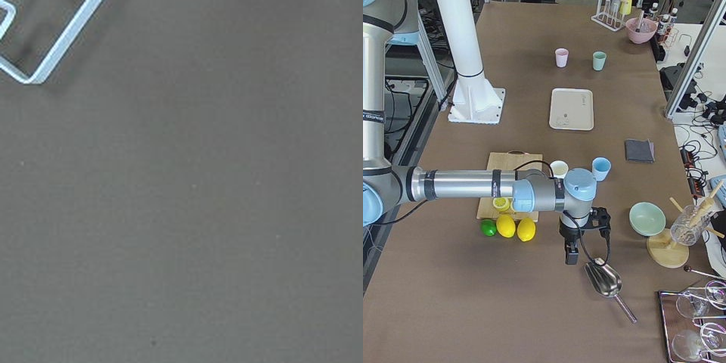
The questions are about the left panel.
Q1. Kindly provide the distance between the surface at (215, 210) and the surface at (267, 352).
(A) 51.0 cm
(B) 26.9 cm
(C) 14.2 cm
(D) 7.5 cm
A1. (D) 7.5 cm

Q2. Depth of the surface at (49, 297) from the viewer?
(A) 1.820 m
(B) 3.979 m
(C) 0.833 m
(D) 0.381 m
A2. (D) 0.381 m

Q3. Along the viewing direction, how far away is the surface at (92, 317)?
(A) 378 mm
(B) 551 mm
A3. (A) 378 mm

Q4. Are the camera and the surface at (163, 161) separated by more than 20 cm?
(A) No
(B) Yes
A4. (B) Yes

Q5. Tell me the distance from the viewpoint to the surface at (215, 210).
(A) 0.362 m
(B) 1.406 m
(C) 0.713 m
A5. (A) 0.362 m

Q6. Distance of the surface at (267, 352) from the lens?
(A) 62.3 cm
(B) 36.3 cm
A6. (B) 36.3 cm

